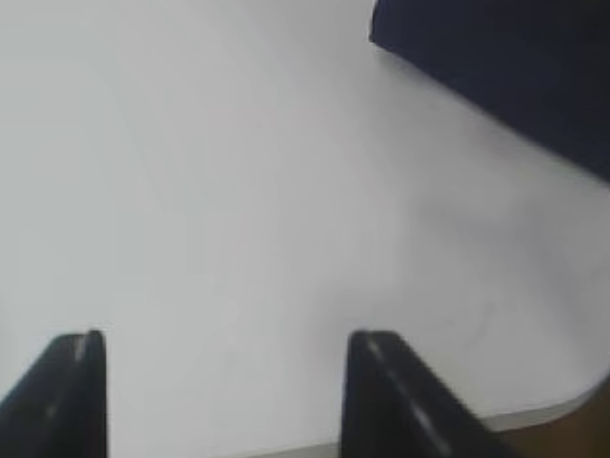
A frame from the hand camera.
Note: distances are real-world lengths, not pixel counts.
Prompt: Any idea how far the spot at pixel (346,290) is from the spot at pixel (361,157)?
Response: 6.5cm

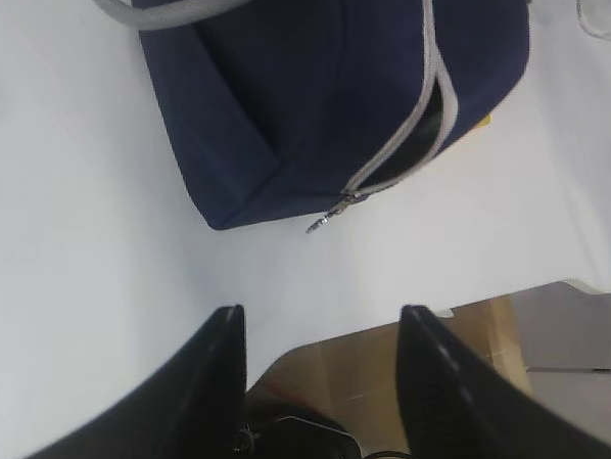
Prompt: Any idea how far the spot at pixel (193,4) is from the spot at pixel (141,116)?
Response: 13.3cm

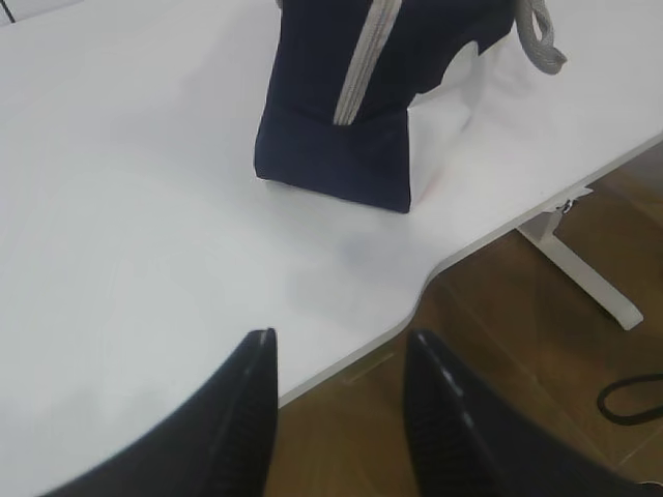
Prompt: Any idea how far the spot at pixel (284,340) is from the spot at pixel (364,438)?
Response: 65.9cm

